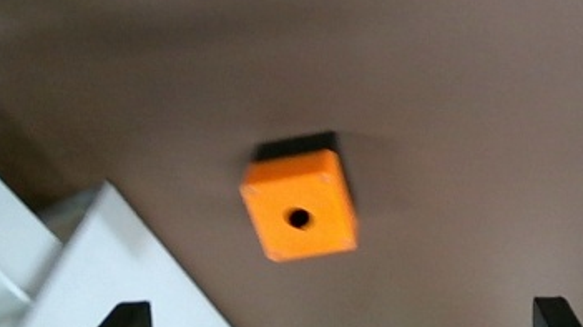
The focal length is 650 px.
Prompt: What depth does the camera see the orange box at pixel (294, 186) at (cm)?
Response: 50.1cm

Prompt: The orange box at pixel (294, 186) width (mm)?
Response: 81mm

